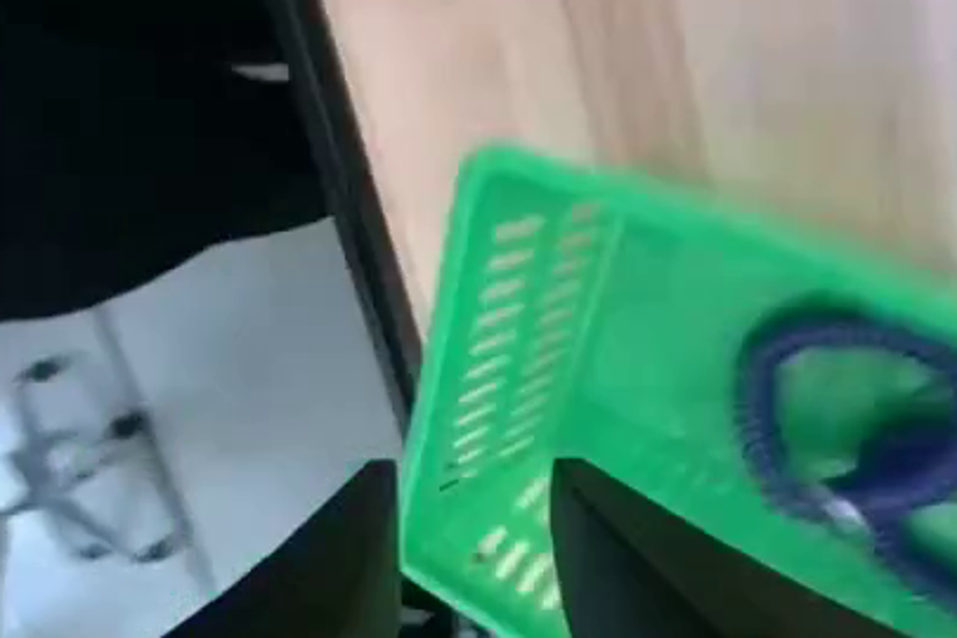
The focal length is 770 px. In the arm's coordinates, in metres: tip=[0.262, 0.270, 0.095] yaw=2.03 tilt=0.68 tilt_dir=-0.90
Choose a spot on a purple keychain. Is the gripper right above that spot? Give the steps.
Purple keychain: at (927, 459)
Going straight down, the gripper lands at: (726, 298)
Gap right in the picture ≈ 0.047 m
Gap up in the picture ≈ -0.017 m
Picture right, in the arm's axes = (cos(yaw), sin(yaw)) = (cos(2.03), sin(2.03)) = (-0.443, 0.896)
Picture up, in the arm's axes = (-sin(yaw), cos(yaw)) = (-0.896, -0.443)
Move = gap right × picture right + gap up × picture up = 0.047 × (-0.443, 0.896) + (-0.017) × (-0.896, -0.443) = (-0.006, 0.050) m
Goal = tip + move = (0.262, 0.270) + (-0.006, 0.050) = (0.256, 0.320) m
Length of the move = √((-0.006)² + 0.050²) = 0.050 m
Lined up (within 0.02 m)? 0.050 ≥ 0.02, so no
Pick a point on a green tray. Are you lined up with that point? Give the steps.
Green tray: at (613, 280)
Going straight down, the gripper lands at: (726, 298)
Gap right in the picture ≈ -0.028 m
Gap up in the picture ≈ -0.002 m
Picture right, in the arm's axes = (cos(yaw), sin(yaw)) = (cos(2.03), sin(2.03)) = (-0.443, 0.896)
Picture up, in the arm's axes = (-sin(yaw), cos(yaw)) = (-0.896, -0.443)
Move = gap right × picture right + gap up × picture up = -0.028 × (-0.443, 0.896) + (-0.002) × (-0.896, -0.443) = (0.014, -0.024) m
Goal = tip + move = (0.262, 0.270) + (0.014, -0.024) = (0.276, 0.246) m
Length of the move = √(0.014² + (-0.024)²) = 0.028 m
Lined up (within 0.02 m)? 0.028 ≥ 0.02, so no
